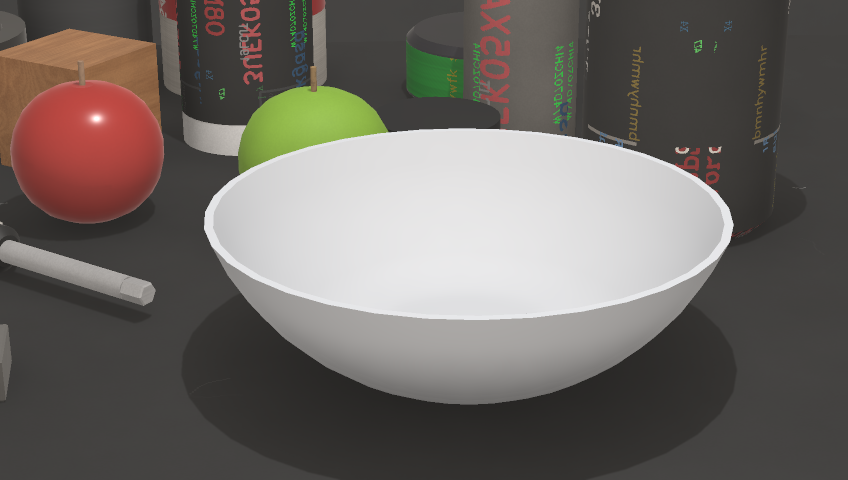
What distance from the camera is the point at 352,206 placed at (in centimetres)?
62.7

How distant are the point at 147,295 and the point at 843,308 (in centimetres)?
25.7

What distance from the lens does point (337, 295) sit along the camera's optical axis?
0.602 m

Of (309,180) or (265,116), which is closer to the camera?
(309,180)

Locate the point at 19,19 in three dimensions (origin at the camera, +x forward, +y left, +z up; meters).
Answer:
(0.823, 0.202, 0.110)

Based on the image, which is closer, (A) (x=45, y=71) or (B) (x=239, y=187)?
(B) (x=239, y=187)

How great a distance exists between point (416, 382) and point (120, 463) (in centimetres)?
9.4

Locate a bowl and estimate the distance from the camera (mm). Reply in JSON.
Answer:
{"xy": [468, 256], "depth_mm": 630}

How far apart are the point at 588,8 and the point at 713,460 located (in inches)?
8.87

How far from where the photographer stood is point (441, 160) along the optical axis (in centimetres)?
64.1

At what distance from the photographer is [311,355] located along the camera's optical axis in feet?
1.739

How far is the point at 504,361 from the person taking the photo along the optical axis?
1.625 feet

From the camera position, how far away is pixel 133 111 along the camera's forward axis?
67.7 cm

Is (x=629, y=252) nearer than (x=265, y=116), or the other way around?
(x=629, y=252)

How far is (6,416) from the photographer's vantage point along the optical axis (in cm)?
53.6

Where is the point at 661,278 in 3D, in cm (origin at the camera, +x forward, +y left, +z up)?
(58.0, -8.3, -1.4)

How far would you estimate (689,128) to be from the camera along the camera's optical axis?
2.119 ft

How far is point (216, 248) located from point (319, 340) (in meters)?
0.049
